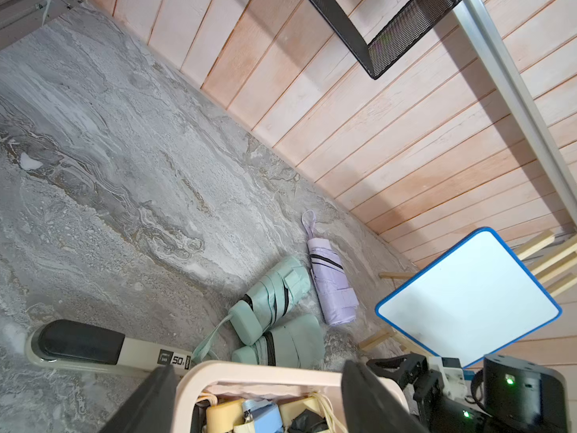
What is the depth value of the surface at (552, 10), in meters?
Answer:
0.450 m.
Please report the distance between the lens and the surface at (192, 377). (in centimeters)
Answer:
17.5 cm.
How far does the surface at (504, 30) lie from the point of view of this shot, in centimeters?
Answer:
46.9 cm.
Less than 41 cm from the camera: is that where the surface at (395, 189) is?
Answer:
No.
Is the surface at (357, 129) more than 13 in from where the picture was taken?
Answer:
Yes.
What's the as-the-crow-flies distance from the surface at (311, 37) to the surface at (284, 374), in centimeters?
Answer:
49.6 cm.
